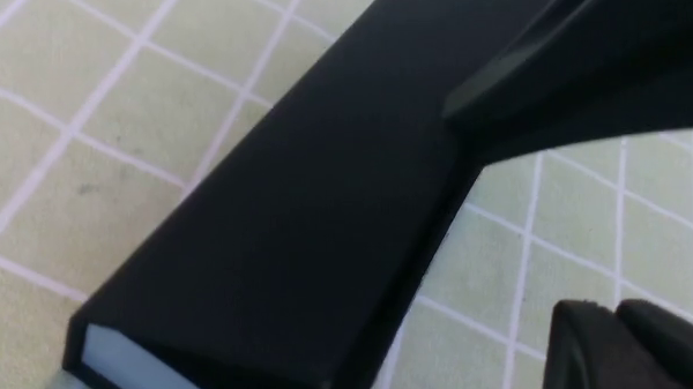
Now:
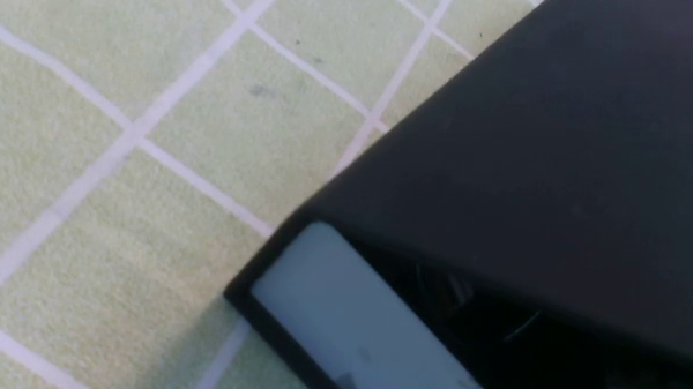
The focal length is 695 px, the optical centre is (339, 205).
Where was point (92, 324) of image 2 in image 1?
out of view
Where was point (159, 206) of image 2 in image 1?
[4, 303]
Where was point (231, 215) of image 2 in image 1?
[65, 297]
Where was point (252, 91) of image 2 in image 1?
[79, 191]
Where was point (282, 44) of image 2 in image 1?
[104, 144]
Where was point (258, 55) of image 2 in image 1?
[83, 159]
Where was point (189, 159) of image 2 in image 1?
[27, 260]
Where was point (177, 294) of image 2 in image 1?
[23, 369]
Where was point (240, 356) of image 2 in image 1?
out of view
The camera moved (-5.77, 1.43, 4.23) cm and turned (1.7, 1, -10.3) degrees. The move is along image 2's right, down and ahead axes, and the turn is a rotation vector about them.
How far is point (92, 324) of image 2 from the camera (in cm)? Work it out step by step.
Same point in image 1: out of view, so can't triangulate
Depth by eye: about 11.9 cm
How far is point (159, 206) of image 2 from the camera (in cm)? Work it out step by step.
Same point in image 1: (4, 303)
Lens distortion: small
With the camera's turn undone = (4, 303) rotated by (-1.7, -1, 10.3) degrees = (-26, 262)
Disparity in x = -26 - 159 = -185 px
Pixels from centre = -26 - 339 = -365 px
Depth = (focal length * move right - pixels from centre * move ahead) / disparity = (695 * (-5.77) - (-365) * 4.23) / (-185) = (-4010.15 - (-1543.95)) / (-185) = -2466.2 / (-185) = 13.3 cm
